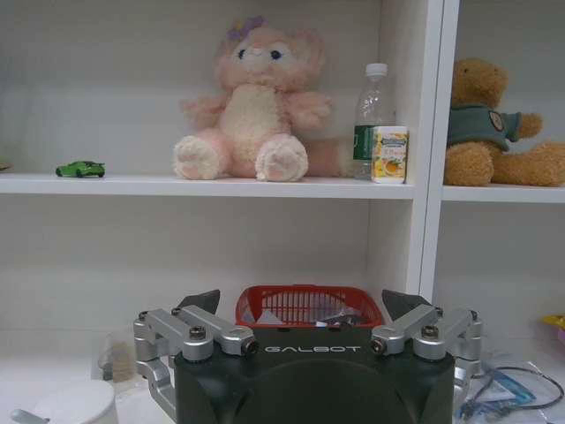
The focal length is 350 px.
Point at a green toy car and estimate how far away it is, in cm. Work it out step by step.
Location: (80, 169)
Opposite edges: (56, 169), (104, 169)
Size in the image = 104 − 56 = 48 px
Actual size ≈ 7.7 cm
Depth = focal length × actual size / size in the image = 350 × 7.7 / 48 = 56.1 cm
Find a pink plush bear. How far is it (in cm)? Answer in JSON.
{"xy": [254, 106], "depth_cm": 55.4}
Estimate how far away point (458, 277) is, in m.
0.740
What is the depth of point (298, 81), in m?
0.574
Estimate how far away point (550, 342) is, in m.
0.746
